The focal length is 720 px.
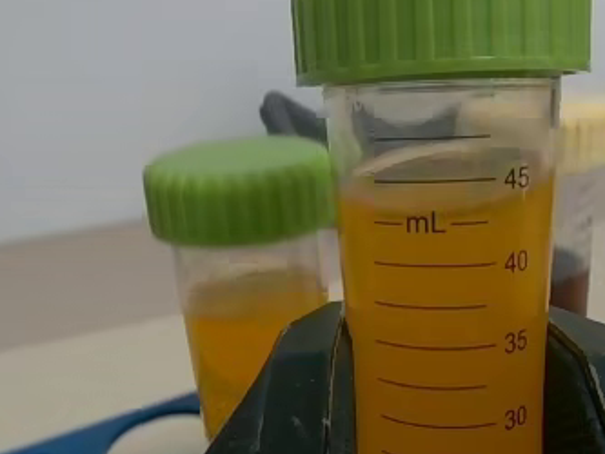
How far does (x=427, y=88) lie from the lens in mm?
76

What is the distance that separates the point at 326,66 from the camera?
79mm

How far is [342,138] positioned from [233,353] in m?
0.070

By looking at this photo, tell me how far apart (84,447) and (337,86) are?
136 mm

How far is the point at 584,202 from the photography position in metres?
0.164

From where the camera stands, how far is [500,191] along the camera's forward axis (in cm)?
7.7

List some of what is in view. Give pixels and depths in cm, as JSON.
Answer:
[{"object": "yellow test tube", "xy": [447, 375], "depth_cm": 8.0}]

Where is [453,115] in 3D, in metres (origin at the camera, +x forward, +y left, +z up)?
(0.076, -0.016, 0.012)

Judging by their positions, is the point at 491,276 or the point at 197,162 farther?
the point at 197,162

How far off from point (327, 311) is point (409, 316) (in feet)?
0.059

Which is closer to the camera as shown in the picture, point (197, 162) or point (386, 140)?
point (386, 140)

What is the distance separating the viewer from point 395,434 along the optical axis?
0.084 metres

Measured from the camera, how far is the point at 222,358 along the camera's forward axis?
143 millimetres

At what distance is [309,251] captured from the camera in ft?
0.453

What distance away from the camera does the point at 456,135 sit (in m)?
0.077

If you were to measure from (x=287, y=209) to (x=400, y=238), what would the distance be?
0.168ft

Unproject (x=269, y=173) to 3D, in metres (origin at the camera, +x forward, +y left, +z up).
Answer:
(0.129, 0.005, 0.009)
